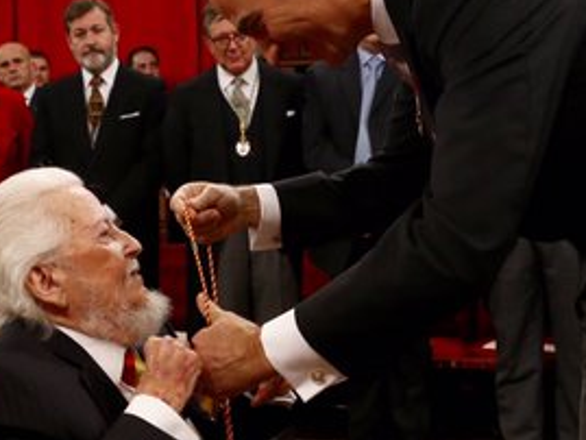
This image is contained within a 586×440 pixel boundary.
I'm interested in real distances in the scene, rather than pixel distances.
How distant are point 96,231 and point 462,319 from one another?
291cm

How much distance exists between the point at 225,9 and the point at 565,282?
2599 mm

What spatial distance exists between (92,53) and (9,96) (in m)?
0.36

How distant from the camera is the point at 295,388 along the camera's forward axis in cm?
153

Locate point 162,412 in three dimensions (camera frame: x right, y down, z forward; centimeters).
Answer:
(-17, 26, 165)

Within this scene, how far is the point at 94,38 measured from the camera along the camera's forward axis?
4.87m

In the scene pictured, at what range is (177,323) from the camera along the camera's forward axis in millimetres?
6020

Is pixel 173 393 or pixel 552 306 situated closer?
pixel 173 393

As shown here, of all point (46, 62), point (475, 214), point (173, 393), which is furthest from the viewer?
point (46, 62)

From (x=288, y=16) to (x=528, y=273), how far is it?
2.60 meters

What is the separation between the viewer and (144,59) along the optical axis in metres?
6.37

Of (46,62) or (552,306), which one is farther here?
(46,62)

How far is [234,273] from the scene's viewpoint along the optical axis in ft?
14.1

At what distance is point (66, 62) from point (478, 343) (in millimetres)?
3701

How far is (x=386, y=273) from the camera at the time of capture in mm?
1452

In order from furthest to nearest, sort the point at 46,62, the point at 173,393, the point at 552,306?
the point at 46,62, the point at 552,306, the point at 173,393

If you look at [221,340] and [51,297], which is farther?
[51,297]

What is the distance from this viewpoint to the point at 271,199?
76.5 inches

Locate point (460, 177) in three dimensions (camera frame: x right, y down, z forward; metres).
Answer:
(0.19, -0.05, 1.38)

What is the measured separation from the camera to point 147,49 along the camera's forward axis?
21.0 feet

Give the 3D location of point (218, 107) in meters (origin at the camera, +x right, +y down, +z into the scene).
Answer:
(-0.27, -0.41, 4.53)

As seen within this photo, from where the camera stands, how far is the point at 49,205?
1.93m

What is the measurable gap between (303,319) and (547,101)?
1.28ft
